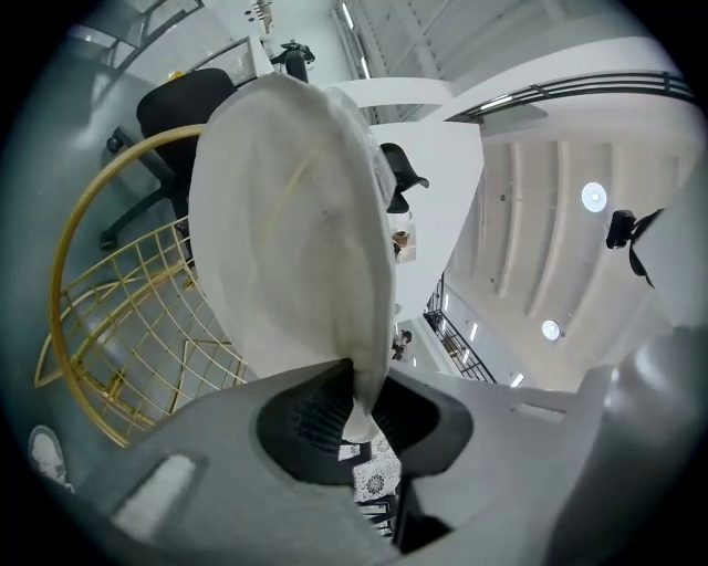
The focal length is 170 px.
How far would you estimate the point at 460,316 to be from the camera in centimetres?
523.3

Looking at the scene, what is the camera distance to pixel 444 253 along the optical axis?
3.086m

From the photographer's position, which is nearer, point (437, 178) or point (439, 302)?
point (437, 178)

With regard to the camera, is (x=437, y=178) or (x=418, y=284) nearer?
(x=437, y=178)

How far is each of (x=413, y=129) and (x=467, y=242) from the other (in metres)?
4.577

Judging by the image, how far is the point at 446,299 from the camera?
5.821 m

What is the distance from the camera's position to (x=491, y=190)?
13.471ft

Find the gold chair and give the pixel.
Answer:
[111, 310]

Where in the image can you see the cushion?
(288, 221)

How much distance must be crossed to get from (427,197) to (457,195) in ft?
2.233

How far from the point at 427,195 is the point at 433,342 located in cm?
425.9

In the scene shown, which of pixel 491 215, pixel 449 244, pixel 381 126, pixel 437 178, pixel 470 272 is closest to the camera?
pixel 381 126

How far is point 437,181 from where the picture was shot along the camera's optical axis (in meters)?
2.435

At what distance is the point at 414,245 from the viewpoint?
9.201 ft

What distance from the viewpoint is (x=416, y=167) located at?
90.25 inches

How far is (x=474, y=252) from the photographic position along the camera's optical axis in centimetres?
535.1

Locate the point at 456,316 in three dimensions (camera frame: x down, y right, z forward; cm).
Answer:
(130.7, 360.1, 542.8)

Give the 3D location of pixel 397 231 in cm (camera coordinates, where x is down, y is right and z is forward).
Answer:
(-80.0, 68.0, 263.1)

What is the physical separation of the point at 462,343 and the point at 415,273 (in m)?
3.482
